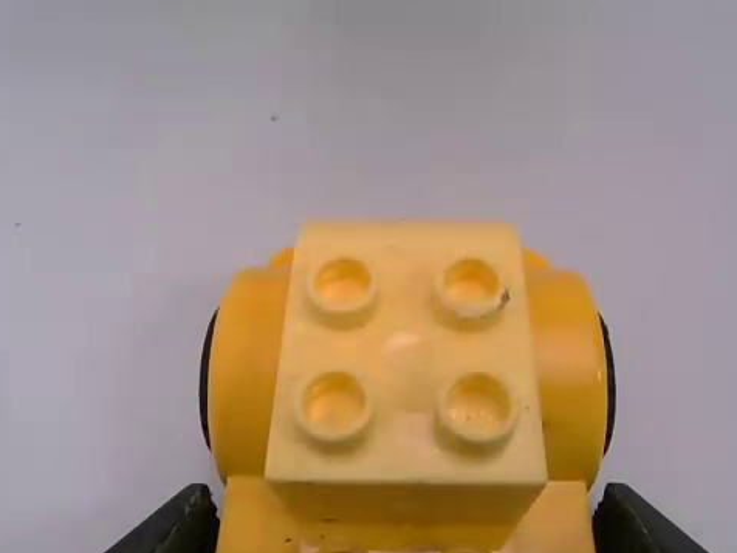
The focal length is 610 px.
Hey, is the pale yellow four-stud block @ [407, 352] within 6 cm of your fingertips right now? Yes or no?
yes
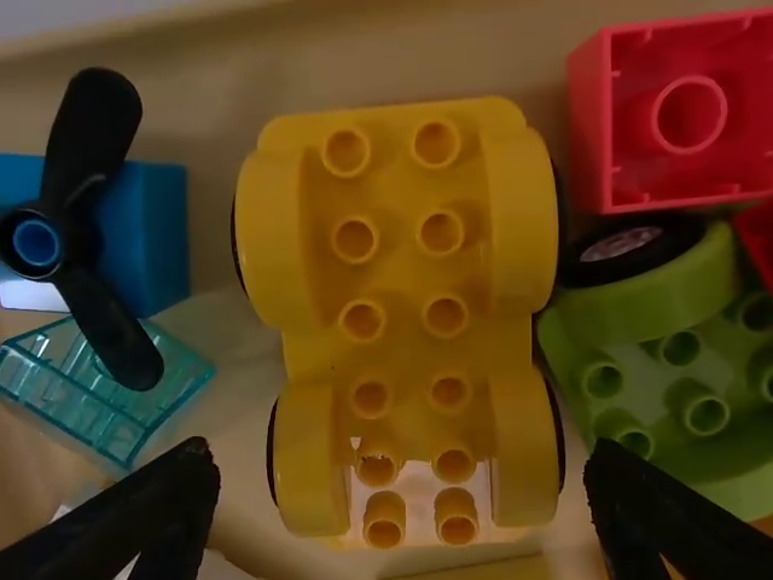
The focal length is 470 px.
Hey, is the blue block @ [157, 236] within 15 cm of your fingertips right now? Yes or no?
yes
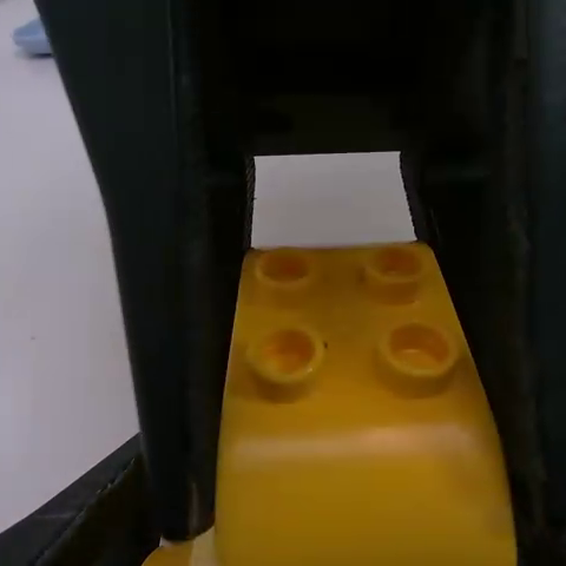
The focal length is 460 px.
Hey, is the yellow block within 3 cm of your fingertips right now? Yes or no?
no
